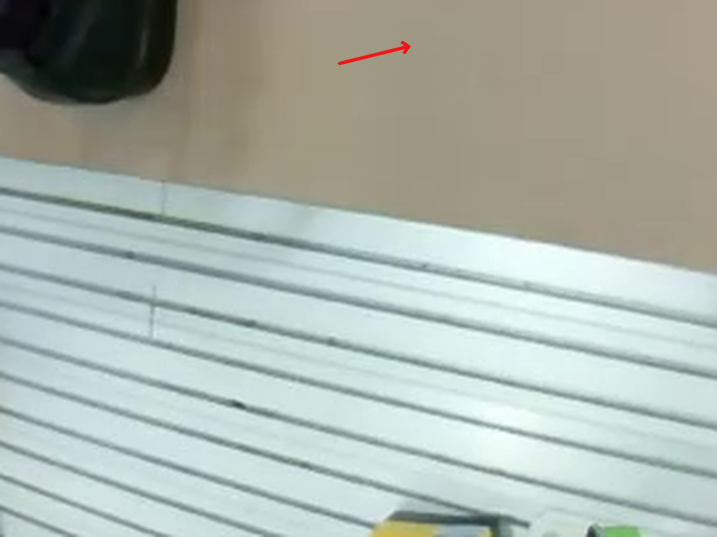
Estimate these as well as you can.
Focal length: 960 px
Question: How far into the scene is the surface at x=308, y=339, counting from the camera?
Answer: About 64 cm from the camera.

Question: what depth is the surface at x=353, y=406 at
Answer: The surface at x=353, y=406 sits about 63 cm away.

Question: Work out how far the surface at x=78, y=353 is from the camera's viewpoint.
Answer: It's about 71 cm away.

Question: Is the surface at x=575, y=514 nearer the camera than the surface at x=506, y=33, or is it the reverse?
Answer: The surface at x=506, y=33, by the look of it.

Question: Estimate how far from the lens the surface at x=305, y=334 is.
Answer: Somewhere near 63 cm.

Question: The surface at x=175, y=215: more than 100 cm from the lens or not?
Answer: No

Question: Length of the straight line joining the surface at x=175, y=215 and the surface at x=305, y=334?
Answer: About 12 cm.

